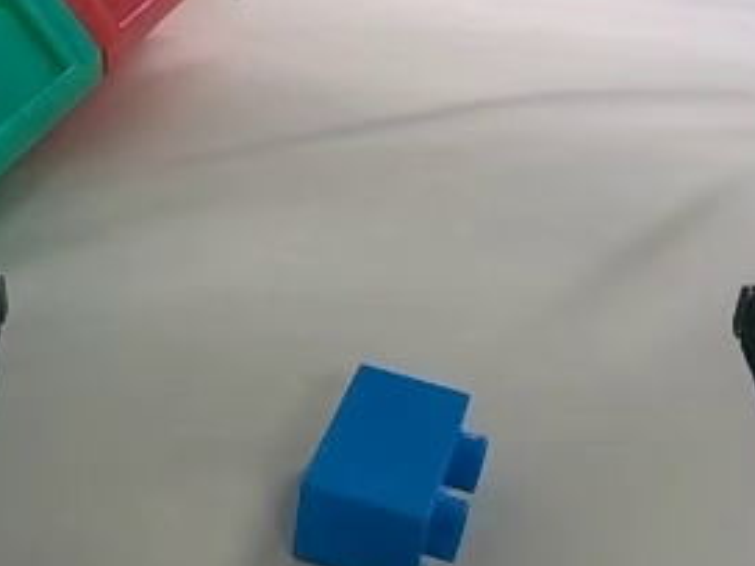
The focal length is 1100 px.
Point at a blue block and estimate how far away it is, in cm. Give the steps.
Position in the image: (381, 511)
Edges: (313, 455), (465, 502)
Span in pixels = sqrt((465 - 313)**2 + (502 - 455)**2) = 159 px
Physical span ~ 2.3 cm
Depth = focal length * physical span / span in pixels = 1100 * 2.3 / 159 = 15.9 cm
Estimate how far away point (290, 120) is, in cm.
30.0
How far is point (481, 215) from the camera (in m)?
0.259
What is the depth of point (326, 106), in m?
0.312
